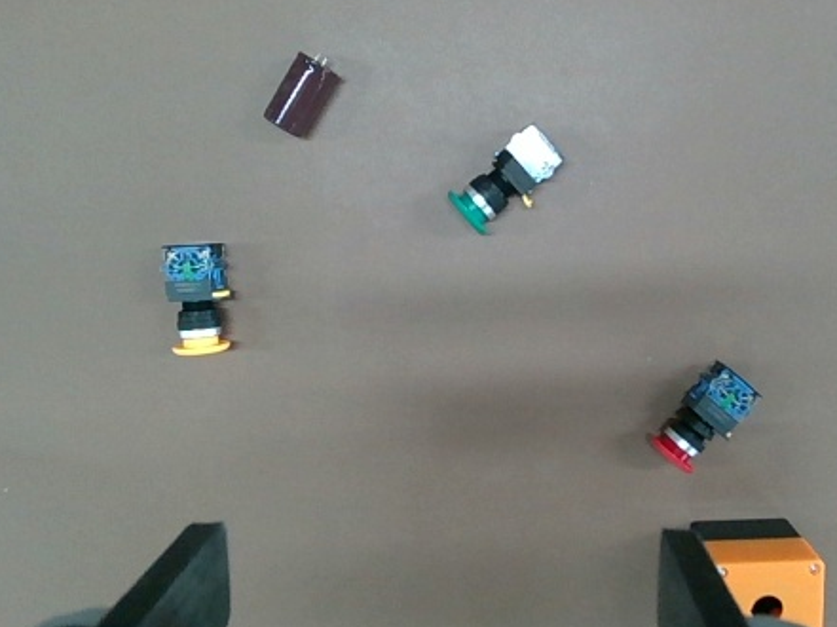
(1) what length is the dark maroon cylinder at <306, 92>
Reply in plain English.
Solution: Best guess, 5.5 centimeters.
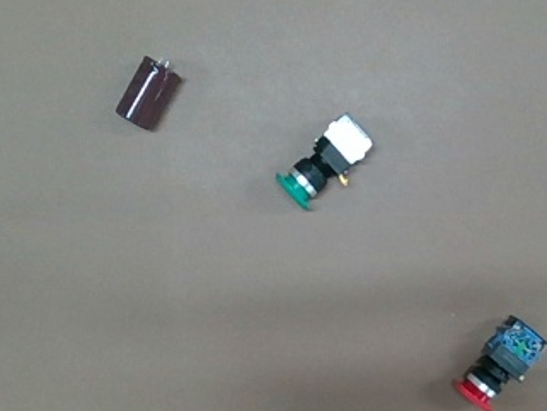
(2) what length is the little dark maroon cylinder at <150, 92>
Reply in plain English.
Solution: Best guess, 5.5 centimeters.
